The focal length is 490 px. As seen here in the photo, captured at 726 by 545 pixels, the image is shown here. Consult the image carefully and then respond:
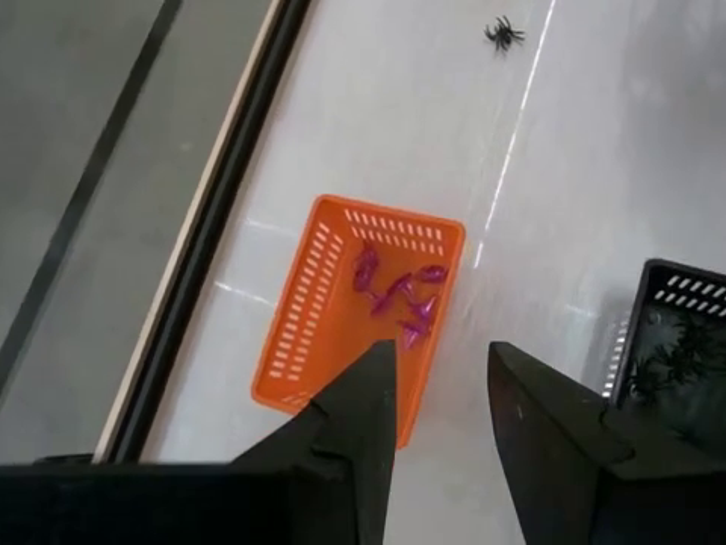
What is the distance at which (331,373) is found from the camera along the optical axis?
382mm

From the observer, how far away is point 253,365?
0.405 meters

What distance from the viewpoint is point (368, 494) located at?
6.8 cm

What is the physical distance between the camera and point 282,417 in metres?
0.387

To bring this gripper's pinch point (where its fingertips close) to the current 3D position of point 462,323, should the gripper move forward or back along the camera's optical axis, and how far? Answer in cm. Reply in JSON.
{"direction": "forward", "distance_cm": 26.0}

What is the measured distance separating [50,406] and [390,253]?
146.6cm

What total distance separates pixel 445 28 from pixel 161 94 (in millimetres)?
1480

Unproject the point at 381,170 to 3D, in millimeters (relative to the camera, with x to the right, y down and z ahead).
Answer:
(17, -87, 419)

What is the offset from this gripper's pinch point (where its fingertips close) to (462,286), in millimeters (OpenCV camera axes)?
(59, -9, 267)

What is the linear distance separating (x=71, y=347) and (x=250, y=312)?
52.41 inches

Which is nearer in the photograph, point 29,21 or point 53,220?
point 53,220

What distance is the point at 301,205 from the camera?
431 mm

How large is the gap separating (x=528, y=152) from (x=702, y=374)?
0.206 meters

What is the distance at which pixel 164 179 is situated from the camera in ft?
5.135

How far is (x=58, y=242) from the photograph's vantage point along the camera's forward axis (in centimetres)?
161.5

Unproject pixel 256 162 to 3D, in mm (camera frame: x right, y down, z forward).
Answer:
(-96, -100, 455)

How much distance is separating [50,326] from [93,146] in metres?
0.603

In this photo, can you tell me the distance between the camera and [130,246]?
5.029ft

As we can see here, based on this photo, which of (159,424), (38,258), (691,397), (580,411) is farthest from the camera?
(38,258)

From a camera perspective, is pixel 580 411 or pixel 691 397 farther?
pixel 691 397

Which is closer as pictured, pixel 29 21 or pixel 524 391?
pixel 524 391

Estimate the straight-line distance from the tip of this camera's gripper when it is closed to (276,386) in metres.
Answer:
0.263

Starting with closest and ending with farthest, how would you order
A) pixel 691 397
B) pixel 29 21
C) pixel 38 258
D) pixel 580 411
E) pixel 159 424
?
1. pixel 580 411
2. pixel 691 397
3. pixel 159 424
4. pixel 38 258
5. pixel 29 21

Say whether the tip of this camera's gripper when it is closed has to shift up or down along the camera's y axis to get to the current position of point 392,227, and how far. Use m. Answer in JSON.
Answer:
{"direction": "up", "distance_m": 0.053}

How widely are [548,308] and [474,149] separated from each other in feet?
0.473

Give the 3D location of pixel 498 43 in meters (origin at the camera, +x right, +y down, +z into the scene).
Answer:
(0.118, -0.200, 0.420)

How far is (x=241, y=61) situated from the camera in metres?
1.607
